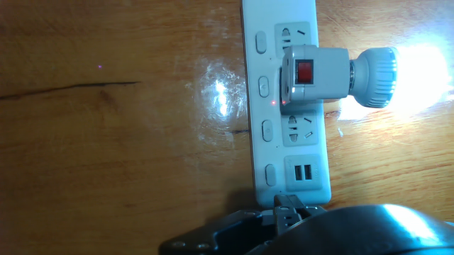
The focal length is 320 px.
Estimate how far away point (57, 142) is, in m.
0.336
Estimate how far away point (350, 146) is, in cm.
33.3
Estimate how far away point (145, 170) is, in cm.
33.4
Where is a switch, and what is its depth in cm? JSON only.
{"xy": [264, 87], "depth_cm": 30.6}
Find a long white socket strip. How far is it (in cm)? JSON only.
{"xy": [279, 159], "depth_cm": 30.3}
